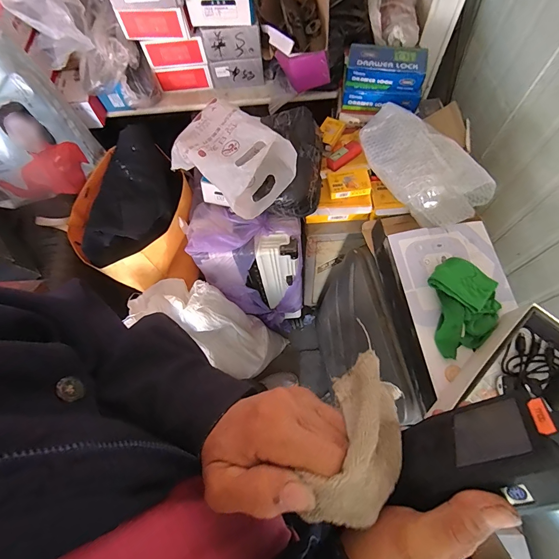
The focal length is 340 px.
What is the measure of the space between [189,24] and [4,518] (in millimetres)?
852

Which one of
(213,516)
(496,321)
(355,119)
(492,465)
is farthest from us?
(355,119)

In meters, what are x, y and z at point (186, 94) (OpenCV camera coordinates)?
(-0.236, -0.471, 0.854)

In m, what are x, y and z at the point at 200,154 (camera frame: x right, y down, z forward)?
(-0.153, -0.244, 0.653)

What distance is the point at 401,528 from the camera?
0.210 meters

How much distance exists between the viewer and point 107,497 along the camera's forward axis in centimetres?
17.8

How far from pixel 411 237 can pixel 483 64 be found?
0.522 m

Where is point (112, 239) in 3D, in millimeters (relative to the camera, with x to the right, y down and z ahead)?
(-352, -84, 708)

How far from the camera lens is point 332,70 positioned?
30.62 inches

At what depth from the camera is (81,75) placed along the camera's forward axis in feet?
2.457

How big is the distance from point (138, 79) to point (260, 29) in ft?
0.992

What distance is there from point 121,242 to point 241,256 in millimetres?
258

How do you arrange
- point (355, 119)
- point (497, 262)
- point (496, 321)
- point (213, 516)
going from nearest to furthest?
1. point (213, 516)
2. point (496, 321)
3. point (497, 262)
4. point (355, 119)

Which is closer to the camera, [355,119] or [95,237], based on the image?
[95,237]

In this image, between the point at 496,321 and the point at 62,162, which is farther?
the point at 62,162

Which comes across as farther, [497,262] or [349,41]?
[349,41]

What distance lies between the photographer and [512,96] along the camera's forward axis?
2.404ft

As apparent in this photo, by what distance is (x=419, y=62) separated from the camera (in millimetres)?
695

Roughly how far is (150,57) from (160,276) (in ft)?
1.640

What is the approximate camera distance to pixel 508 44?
728 millimetres

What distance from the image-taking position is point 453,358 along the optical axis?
1.878ft

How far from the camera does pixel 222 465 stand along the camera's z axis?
20.9cm

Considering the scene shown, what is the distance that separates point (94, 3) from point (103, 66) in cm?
13.5
